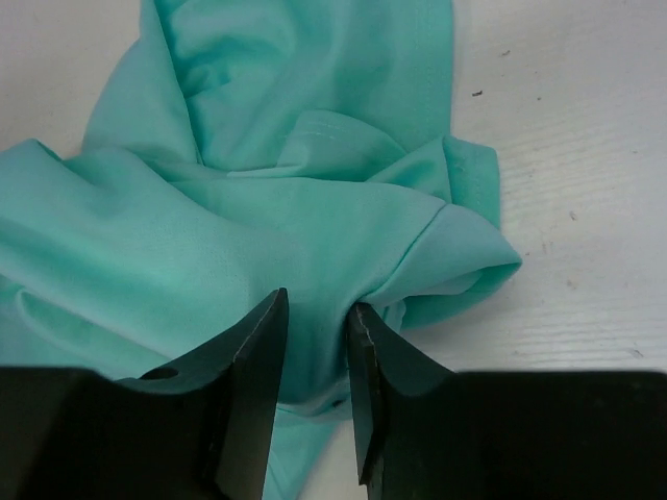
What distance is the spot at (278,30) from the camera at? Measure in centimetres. 22.2 centimetres, roughly.
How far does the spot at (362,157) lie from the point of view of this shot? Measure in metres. Roughly 0.197 metres from the viewpoint.
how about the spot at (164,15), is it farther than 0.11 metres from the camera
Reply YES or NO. YES
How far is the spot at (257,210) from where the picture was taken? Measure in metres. It's roughly 0.179 metres from the lens.
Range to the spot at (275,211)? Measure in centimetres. That's 17.5 centimetres.
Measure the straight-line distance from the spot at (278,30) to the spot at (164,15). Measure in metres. About 0.083 metres apart.
